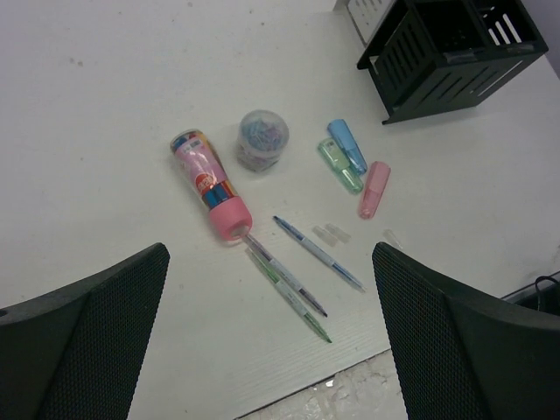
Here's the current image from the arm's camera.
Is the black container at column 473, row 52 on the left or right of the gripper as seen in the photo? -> right
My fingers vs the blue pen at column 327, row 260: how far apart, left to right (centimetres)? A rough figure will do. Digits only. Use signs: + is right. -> +6
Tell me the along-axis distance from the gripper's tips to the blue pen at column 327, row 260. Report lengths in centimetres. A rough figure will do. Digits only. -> 15
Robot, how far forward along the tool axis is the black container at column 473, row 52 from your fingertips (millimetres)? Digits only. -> 334
